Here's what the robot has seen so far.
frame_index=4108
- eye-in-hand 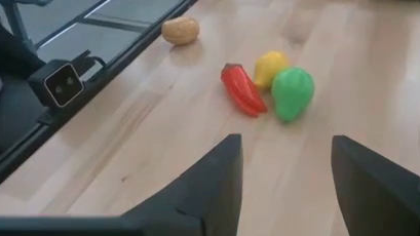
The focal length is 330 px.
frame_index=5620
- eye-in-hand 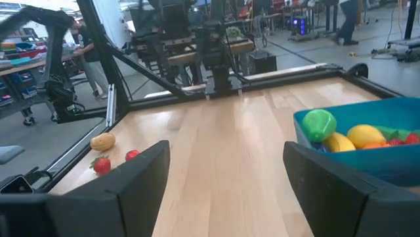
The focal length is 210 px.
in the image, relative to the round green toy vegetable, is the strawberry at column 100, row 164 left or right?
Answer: left
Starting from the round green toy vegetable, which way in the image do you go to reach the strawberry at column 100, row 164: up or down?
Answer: down
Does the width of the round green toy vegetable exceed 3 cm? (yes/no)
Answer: Yes
